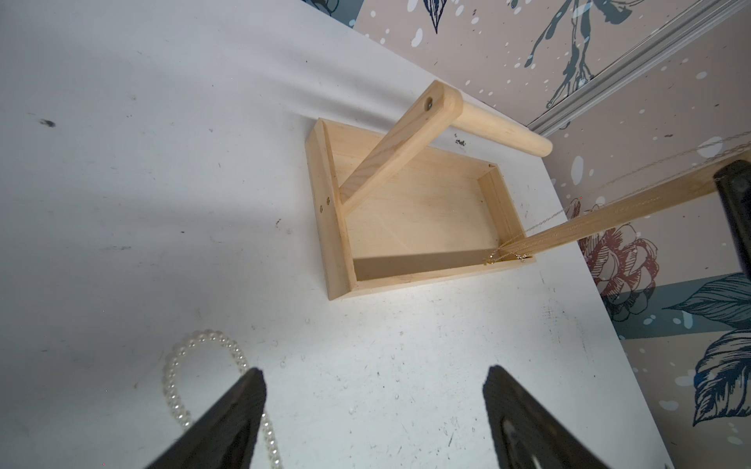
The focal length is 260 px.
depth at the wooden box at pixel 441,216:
0.34 metres.
